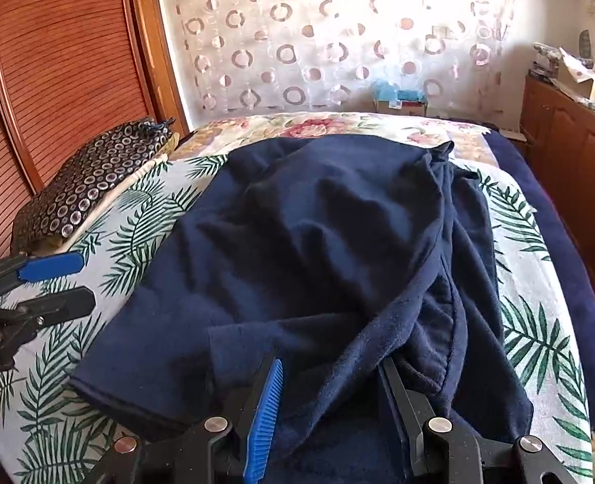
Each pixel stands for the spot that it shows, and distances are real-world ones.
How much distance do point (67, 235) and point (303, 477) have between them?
15.11 inches

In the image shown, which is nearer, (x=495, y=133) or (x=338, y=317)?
(x=338, y=317)

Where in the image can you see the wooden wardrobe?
(43, 76)

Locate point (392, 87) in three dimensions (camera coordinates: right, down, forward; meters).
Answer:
(0.566, -0.994, 1.719)

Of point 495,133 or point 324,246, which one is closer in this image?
point 324,246

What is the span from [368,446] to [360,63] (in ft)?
6.84

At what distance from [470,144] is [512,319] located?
1105 millimetres

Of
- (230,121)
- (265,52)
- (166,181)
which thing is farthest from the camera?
(265,52)

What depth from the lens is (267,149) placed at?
1.121ft

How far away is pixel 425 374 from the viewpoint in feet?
0.36

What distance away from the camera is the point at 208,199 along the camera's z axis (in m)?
0.31

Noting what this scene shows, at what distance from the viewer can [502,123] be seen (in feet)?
5.38

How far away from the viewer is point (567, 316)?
0.15 m

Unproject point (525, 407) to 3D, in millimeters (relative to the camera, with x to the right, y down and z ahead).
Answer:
(110, 77, 103)

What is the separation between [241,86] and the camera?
1.99m

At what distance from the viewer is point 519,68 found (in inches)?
54.36

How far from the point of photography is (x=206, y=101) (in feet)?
6.90

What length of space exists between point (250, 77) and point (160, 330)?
214.6cm
